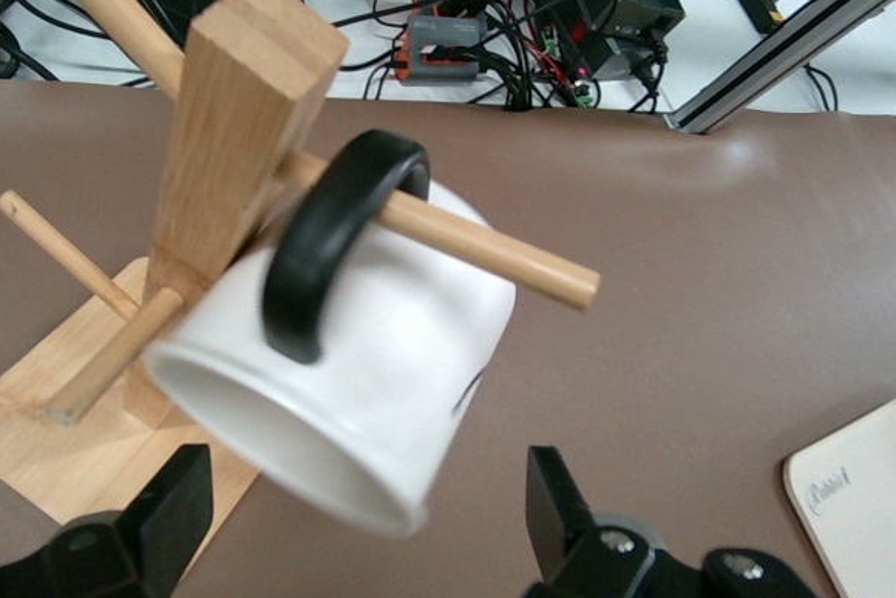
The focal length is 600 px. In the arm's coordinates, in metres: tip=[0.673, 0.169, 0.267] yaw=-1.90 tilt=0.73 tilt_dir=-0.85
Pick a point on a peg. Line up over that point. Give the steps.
Peg: pixel (502, 254)
Where the gripper would land: (369, 483)
Error right in the image ≈ 0.009 m
Error up in the image ≈ 0.040 m
Image right, in the arm's axes = (cos(yaw), sin(yaw)) = (cos(-1.90), sin(-1.90)) = (-0.323, -0.946)
Image up, in the arm's axes = (-sin(yaw), cos(yaw)) = (0.946, -0.323)
Move = error right * image right + error up * image up = 0.009 * (-0.323, -0.946) + 0.040 * (0.946, -0.323) = (0.035, -0.021) m
Goal = tip + move = (0.673, 0.169) + (0.035, -0.021) = (0.708, 0.148) m
Distance to move = sqrt(0.035^2 + (-0.021)^2) = 0.041 m
Already lined up (within 0.02 m)? 0.041 >= 0.02, so no
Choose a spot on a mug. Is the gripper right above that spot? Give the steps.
Mug: pixel (346, 376)
Where the gripper would land: (369, 483)
Error right in the image ≈ -0.015 m
Error up in the image ≈ 0.021 m
Image right, in the arm's axes = (cos(yaw), sin(yaw)) = (cos(-1.90), sin(-1.90)) = (-0.323, -0.946)
Image up, in the arm's axes = (-sin(yaw), cos(yaw)) = (0.946, -0.323)
Move = error right * image right + error up * image up = -0.015 * (-0.323, -0.946) + 0.021 * (0.946, -0.323) = (0.025, 0.007) m
Goal = tip + move = (0.673, 0.169) + (0.025, 0.007) = (0.698, 0.176) m
Distance to move = sqrt(0.025^2 + 0.007^2) = 0.026 m
Lined up (within 0.02 m)? 0.026 >= 0.02, so no
